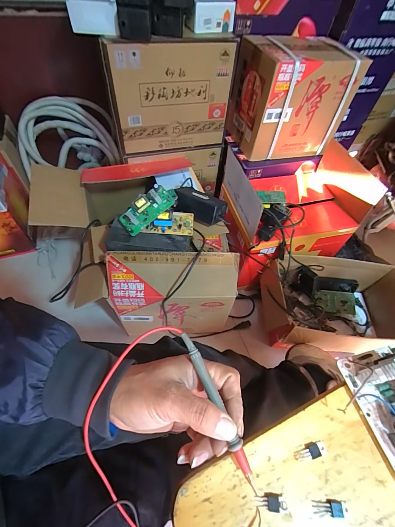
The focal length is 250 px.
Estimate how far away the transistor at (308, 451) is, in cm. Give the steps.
Edge pixels: (293, 457), (325, 447)
Physical size ~ 3.0 cm
Size in the image = sqrt((325 - 293)**2 + (457 - 447)**2) = 34 px
Distance = focal length * physical size / size in the image = 250 * 3.0 / 34 = 22.1 cm
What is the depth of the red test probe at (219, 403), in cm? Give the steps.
Edge pixels: (189, 337), (257, 495)
Physical size ~ 16.1 cm
Size in the image = sqrt((257 - 189)**2 + (495 - 337)**2) = 172 px
Distance = focal length * physical size / size in the image = 250 * 16.1 / 172 = 23.4 cm
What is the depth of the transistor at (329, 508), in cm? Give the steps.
Edge pixels: (311, 506), (347, 510)
Physical size ~ 3.0 cm
Size in the image = sqrt((347 - 311)**2 + (510 - 506)**2) = 36 px
Distance = focal length * physical size / size in the image = 250 * 3.0 / 36 = 20.8 cm
